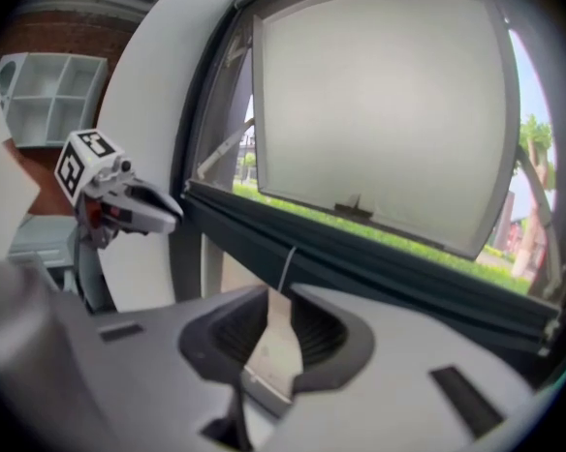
- Any idea how far point 198,183 is from point 301,119? Measure in millimetres.
= 383
- Is point 222,264 farther from the camera than point 401,201, or is it the other way around?
= point 222,264
- Can you tell how far point 317,227 is from the camera? Measure in millimetres.
= 167
- In the actual world, point 401,201 is how far from point 317,227? Measure in millimetres.
= 343
- hey which is further back, point 300,147 or point 185,291
= point 185,291
- Range to point 198,183? Measure in millimetres.
= 335
- Less than 200 mm from the camera: is that where point 301,119 is?
= No.
